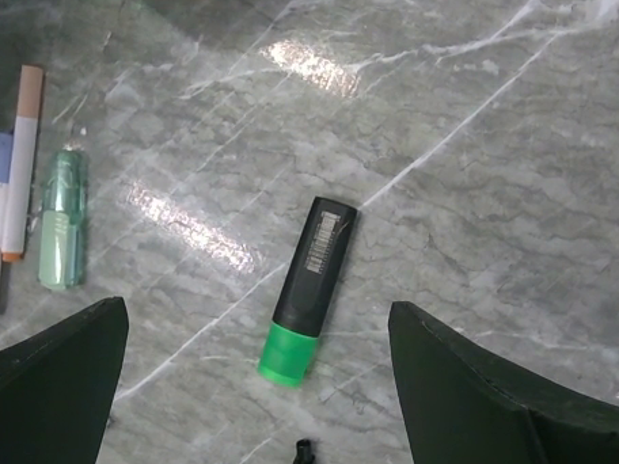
Depth ordering question: the green highlighter at (311,289) in front of the surface at (86,291) relative to the camera? Write 1 for yes and 0 for no.

1

Depth ordering question: the surface at (292,425) in front of the surface at (566,224) relative to the camera? Write 1 for yes and 0 for no.

0

Is the surface at (45,33) out past 0.2 meters from the camera? Write 1 for yes and 0 for no.

1

How far apart, point to point, are the green highlighter at (311,289) and the surface at (292,425)?

0.089 meters

The surface at (280,191) is how far from the camera?

0.297 meters

What distance separates the surface at (428,301) from the surface at (566,224)?

0.078 meters

What's the camera's distance to the surface at (428,301)?

0.289 meters

At what distance from the camera does the surface at (257,164) appear?

0.298 meters

